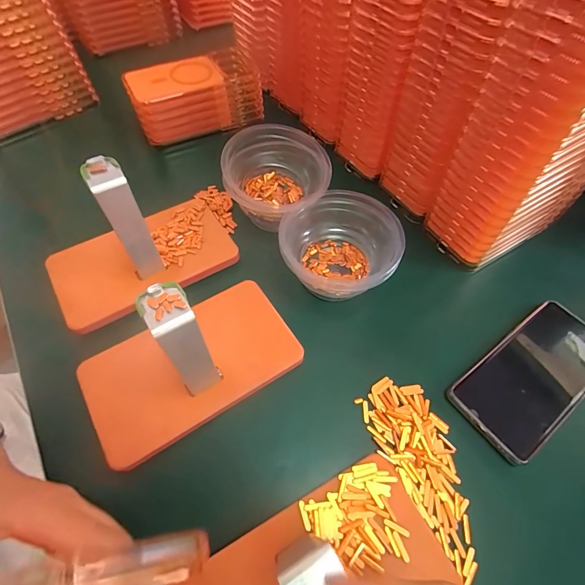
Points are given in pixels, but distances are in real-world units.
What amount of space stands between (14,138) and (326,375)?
540 millimetres

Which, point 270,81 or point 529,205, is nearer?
point 529,205

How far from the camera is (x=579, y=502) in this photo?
0.431m

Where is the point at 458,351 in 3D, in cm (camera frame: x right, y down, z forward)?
(19.7, 7.0, 42.3)

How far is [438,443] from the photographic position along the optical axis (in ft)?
0.946

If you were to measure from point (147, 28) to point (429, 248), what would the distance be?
57.3 centimetres

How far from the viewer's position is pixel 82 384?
293mm

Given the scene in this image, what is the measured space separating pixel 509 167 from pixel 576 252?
0.593 ft

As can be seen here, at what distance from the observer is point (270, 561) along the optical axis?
0.773ft

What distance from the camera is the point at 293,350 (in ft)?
1.012

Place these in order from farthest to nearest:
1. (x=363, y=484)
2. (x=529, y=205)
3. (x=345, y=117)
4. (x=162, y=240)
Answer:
(x=345, y=117)
(x=162, y=240)
(x=529, y=205)
(x=363, y=484)

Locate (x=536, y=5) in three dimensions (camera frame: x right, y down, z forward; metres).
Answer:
(0.145, -0.170, 0.212)

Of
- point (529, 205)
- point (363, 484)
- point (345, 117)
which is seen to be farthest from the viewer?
point (345, 117)

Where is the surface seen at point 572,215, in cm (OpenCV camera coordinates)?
(32.1, -8.8, 40.9)

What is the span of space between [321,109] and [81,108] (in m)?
0.339

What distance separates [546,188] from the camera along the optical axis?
298 millimetres

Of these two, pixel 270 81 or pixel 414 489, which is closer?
pixel 414 489

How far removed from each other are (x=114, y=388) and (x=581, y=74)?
38.8 centimetres

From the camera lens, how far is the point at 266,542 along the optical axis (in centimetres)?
24.1

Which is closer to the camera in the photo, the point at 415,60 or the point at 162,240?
the point at 415,60

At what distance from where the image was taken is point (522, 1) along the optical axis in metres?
0.217

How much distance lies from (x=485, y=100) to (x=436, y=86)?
0.161ft

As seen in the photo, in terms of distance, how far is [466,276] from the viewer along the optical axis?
0.386m
